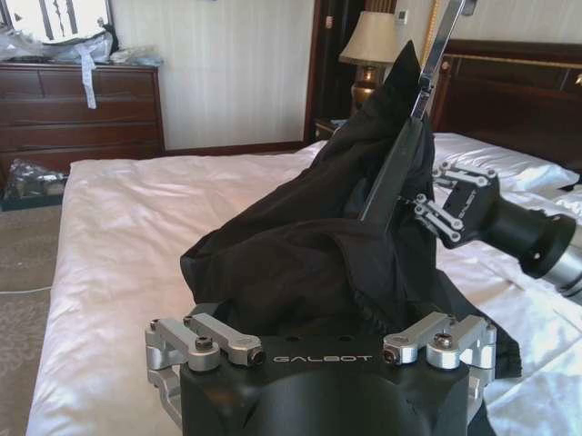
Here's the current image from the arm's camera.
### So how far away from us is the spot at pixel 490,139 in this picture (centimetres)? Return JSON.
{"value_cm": 206.4}

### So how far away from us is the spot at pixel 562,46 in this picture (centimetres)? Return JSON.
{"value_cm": 166.8}

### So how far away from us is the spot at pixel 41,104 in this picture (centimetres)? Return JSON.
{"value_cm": 247.6}

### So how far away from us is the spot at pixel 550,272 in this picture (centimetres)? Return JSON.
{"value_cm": 33.3}

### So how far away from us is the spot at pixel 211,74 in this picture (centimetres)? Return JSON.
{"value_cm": 337.0}

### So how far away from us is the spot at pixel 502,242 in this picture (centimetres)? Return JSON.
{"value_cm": 36.7}

